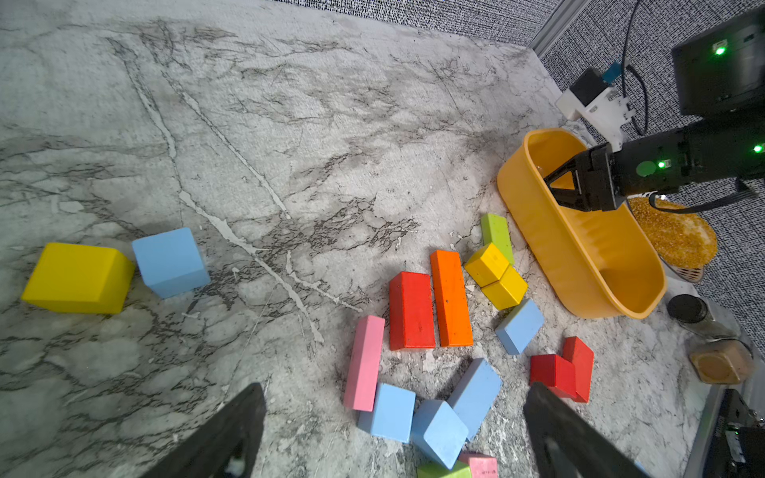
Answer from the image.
Toward which side of the frame must the red block at (x=412, y=331) be moved to get to the yellow cube at (x=81, y=277)? Say left or right.
left
Given the red block at (x=412, y=331), is the matte blue cube at (x=173, y=273) left or right of it in the image?
left
Okay, so there's the red block at (x=412, y=331). Is the yellow cube at (x=81, y=277) farther from the camera than that, or closer?
closer
